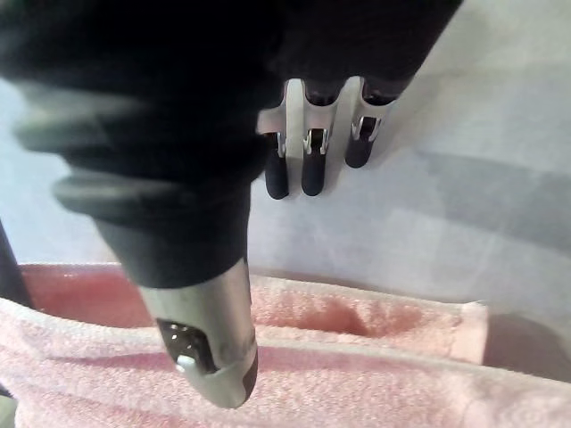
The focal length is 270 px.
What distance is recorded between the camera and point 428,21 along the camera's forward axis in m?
0.062

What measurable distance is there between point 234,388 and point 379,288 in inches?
5.19

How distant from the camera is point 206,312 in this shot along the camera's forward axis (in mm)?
74

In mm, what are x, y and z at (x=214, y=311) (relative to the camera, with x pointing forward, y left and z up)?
(75, 18, -24)

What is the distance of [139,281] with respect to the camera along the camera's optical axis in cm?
6.9

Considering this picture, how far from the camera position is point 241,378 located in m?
0.095

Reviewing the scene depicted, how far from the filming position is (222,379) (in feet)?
0.297

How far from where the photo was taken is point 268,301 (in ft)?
0.622

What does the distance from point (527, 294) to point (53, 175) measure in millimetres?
344

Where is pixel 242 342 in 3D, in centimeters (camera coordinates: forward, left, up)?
(8.8, 1.2, -3.9)

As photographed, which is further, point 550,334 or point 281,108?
point 550,334

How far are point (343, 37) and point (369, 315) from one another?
0.557 feet

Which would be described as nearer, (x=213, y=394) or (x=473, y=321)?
(x=213, y=394)

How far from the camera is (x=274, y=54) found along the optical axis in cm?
5.5

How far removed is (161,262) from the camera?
0.063m

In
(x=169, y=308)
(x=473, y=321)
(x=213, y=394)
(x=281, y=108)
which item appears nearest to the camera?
(x=169, y=308)

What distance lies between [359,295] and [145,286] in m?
0.153

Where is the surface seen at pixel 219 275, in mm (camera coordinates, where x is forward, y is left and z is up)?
(70, 16, -13)

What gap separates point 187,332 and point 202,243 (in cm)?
3.1

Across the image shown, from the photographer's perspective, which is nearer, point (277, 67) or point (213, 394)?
point (277, 67)

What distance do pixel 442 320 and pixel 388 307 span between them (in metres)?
0.037

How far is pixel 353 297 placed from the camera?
0.612 feet

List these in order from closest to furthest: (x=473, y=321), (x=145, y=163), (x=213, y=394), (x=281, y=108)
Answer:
(x=145, y=163) → (x=213, y=394) → (x=281, y=108) → (x=473, y=321)
